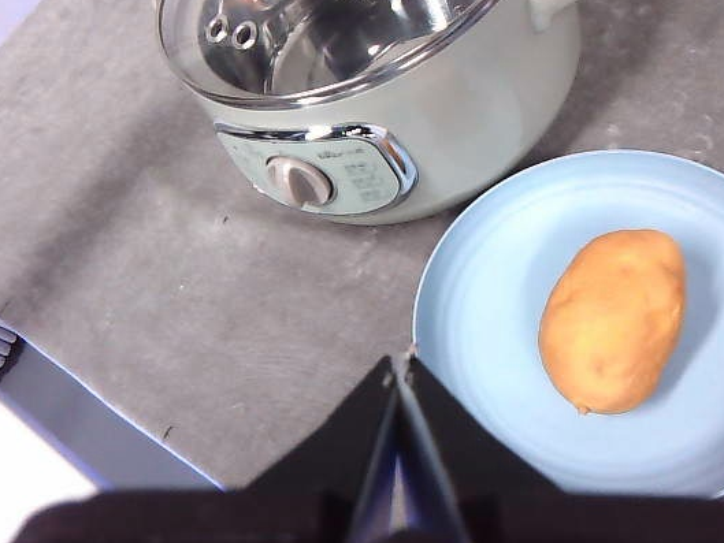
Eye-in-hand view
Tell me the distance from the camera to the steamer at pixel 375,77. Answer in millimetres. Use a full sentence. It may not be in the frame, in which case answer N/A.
The camera's distance to the steamer at pixel 375,77 comes out to 299 mm.
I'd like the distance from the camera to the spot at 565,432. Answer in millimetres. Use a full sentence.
Relative to the camera, the spot at 565,432 sits at a depth of 315 mm.
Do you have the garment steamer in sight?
Nope
